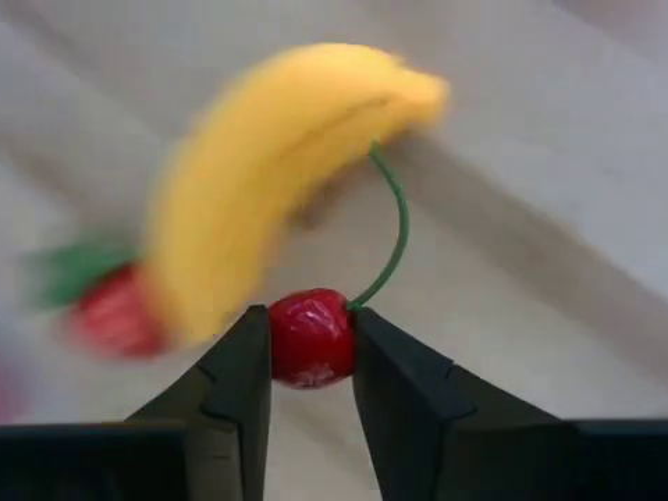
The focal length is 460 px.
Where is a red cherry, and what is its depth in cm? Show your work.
Pixel: (312, 333)
Endpoints: (309, 290), (316, 387)
Span in the image = √((316 − 309)² + (387 − 290)²) = 97 px
True span ≈ 2.2 cm
Depth = focal length × true span / span in the image = 460 × 2.2 / 97 = 10.4 cm
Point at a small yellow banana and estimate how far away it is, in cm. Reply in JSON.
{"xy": [330, 96], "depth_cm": 10.6}
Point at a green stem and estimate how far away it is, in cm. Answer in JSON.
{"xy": [401, 199], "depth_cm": 13.3}
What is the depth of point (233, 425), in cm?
5.5
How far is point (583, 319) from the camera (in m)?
0.13
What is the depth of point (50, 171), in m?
0.16
